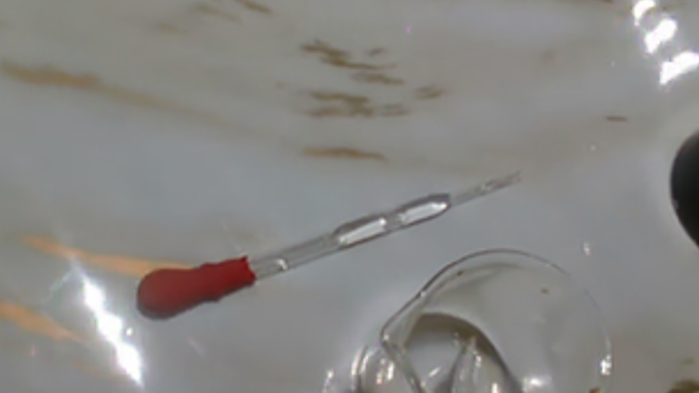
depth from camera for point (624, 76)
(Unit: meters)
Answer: 0.401
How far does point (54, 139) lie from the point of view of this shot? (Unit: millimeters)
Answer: 346
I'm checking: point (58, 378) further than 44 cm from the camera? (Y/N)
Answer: N
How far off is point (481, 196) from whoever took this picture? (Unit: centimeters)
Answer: 37.4
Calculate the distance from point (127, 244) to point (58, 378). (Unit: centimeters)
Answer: 4.9
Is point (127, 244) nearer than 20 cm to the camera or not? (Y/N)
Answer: N
